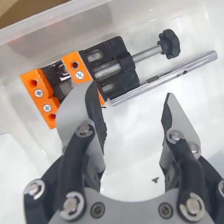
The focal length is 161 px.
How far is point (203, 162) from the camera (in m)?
0.08
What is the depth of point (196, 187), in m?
0.06
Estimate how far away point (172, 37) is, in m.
0.17
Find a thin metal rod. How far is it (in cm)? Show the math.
Location: (165, 74)
Endpoints: (112, 102), (216, 53)
Size in the image = √((216 − 112)² + (102 − 53)²) = 115 px
Physical size ≈ 15.4 cm
Distance from the camera = focal length × physical size / size in the image = 161 × 15.4 / 115 = 21.6 cm
